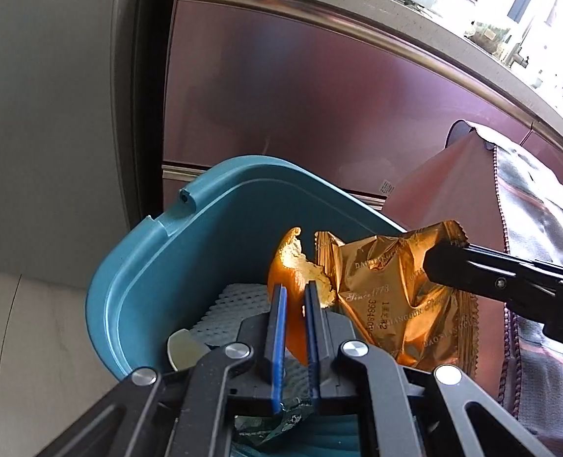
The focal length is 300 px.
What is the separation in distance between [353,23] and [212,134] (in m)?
0.285

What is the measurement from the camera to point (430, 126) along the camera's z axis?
478 mm

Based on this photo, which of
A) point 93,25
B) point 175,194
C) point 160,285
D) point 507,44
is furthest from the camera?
point 507,44

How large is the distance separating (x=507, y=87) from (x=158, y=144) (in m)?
0.663

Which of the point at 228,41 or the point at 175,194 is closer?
the point at 228,41

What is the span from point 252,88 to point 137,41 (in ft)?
0.615

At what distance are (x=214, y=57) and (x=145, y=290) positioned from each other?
1.125 feet

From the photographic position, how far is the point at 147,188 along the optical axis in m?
0.582

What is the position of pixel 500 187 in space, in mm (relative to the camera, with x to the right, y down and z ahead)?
(183, -32, 203)

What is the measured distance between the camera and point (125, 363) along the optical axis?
0.119 metres

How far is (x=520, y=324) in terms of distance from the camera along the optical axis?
0.124 metres

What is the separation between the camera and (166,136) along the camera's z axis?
18.55 inches

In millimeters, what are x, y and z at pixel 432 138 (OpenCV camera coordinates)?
(284, -168, 500)

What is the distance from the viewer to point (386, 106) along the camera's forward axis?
447 mm

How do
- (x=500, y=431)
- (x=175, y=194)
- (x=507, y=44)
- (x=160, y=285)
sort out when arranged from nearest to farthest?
(x=500, y=431), (x=160, y=285), (x=175, y=194), (x=507, y=44)

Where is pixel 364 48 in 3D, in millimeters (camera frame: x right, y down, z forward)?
(117, -257, 365)

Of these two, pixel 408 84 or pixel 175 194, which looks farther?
pixel 175 194

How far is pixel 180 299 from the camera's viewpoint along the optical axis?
0.747 ft

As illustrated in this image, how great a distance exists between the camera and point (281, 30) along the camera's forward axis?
1.121 ft

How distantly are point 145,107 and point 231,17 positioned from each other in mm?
218

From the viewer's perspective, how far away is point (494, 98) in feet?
1.379

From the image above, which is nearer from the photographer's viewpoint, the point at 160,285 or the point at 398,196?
the point at 160,285

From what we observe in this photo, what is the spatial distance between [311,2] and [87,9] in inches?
10.96
